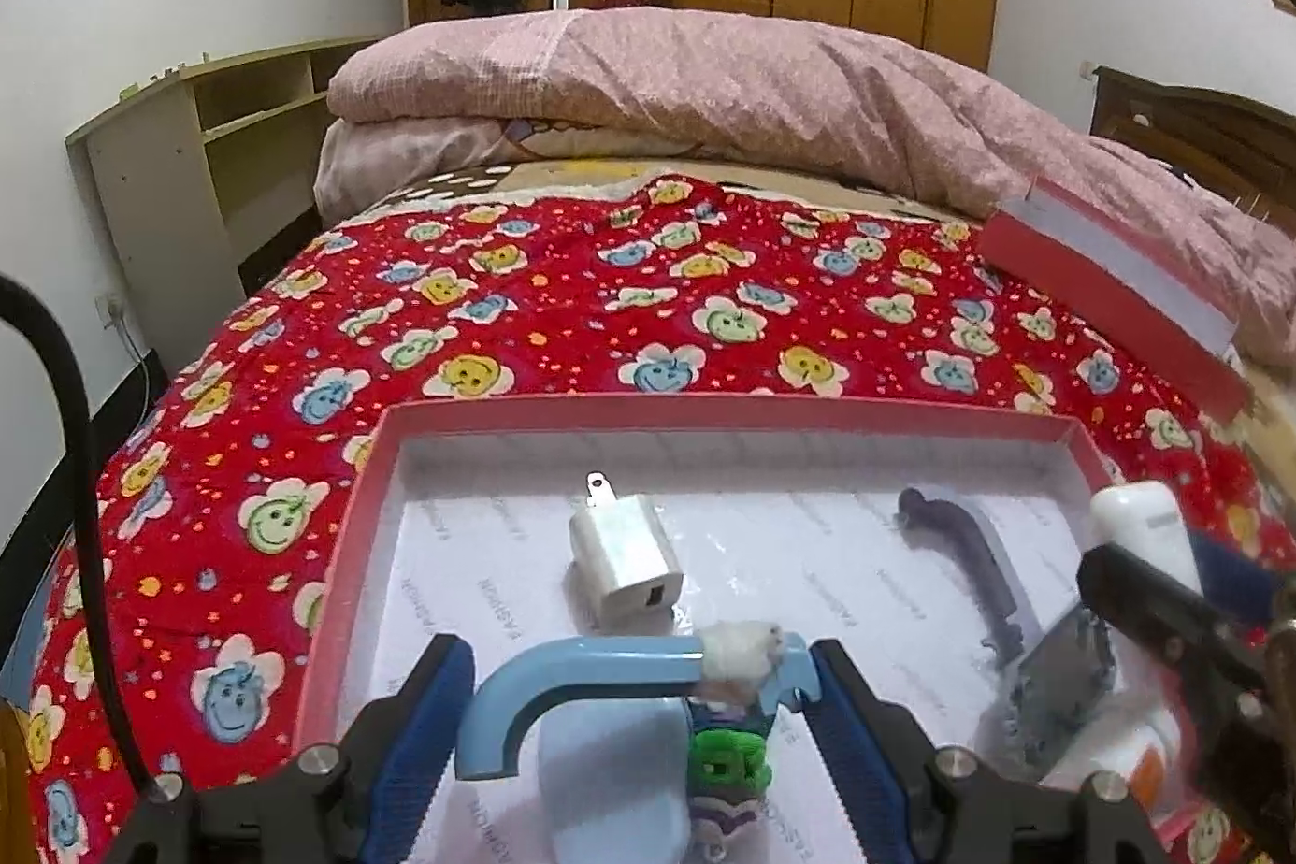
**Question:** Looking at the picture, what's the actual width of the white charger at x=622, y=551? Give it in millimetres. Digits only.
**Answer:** 27

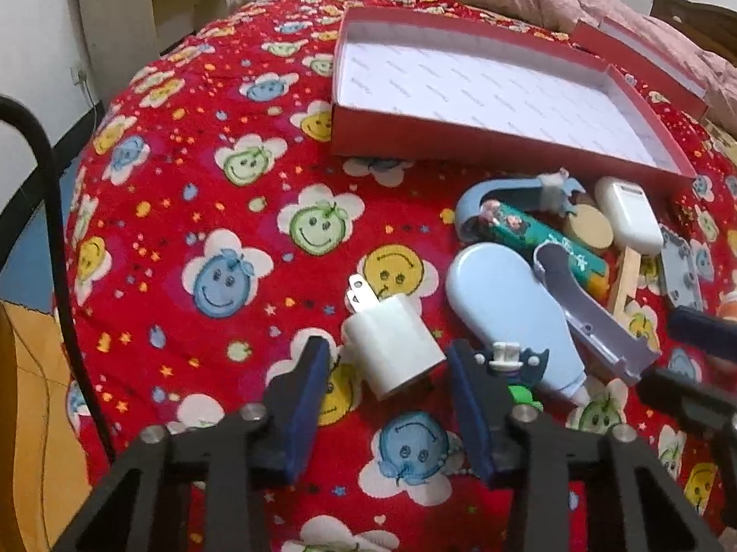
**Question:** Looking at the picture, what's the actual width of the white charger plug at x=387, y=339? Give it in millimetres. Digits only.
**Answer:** 27

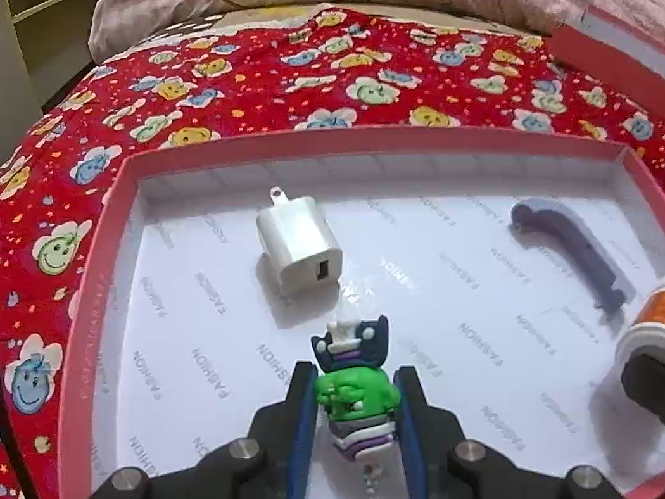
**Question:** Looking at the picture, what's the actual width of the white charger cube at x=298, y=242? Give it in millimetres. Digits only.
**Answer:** 26

